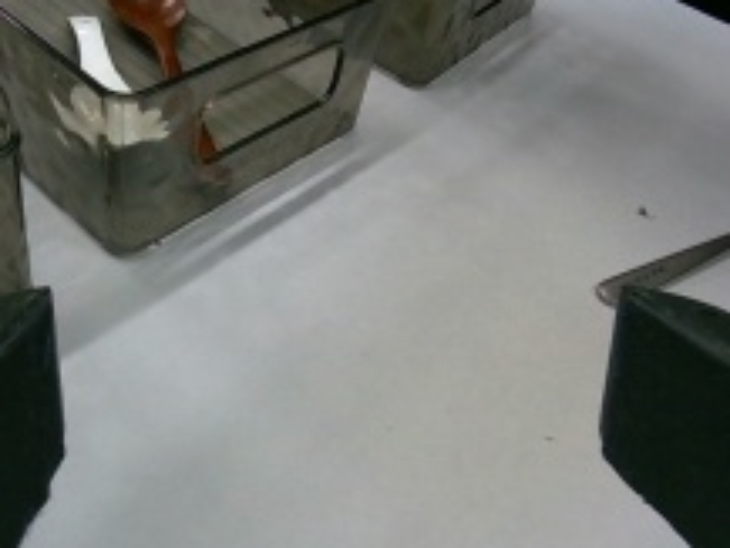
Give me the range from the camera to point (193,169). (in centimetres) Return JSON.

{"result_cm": 27.7}

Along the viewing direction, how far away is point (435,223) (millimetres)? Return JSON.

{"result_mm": 335}

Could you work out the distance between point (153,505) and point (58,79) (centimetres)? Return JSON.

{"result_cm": 14.5}

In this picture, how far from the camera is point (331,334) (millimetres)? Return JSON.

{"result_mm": 278}

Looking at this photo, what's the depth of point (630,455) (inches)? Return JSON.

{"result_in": 3.7}

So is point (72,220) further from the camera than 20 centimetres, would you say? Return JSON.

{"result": true}

